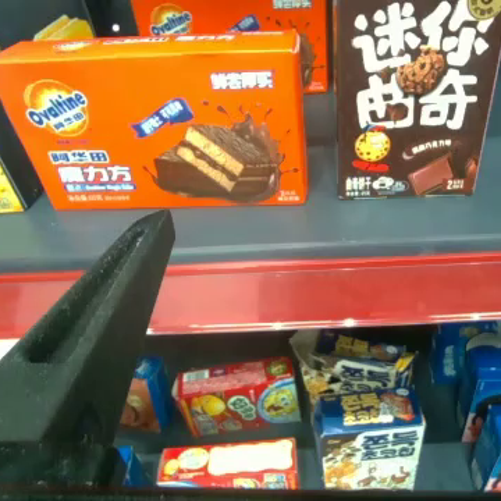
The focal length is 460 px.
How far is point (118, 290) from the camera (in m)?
0.096
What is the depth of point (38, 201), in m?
0.295
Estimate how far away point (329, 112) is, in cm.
40.9
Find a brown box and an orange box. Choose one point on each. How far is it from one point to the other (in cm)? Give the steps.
Brown box: at (418, 95), depth: about 25.9 cm
Orange box: at (155, 118), depth: about 25.4 cm
Difference across the image: about 14.9 cm
Depth difference = 25.9 - 25.4 = 0.5 cm
Straight-line distance = sqrt(difference across the image^2 + depth difference^2) = sqrt(14.9^2 + 0.5^2) = 14.9 cm
